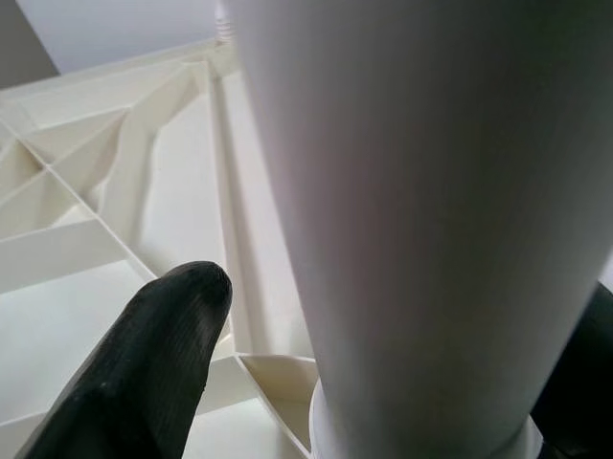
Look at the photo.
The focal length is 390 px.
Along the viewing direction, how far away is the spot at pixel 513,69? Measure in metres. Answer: Close to 0.034 metres.
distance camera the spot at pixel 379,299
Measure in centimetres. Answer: I'd say 5.0 centimetres.
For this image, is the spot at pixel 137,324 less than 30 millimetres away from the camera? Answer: No
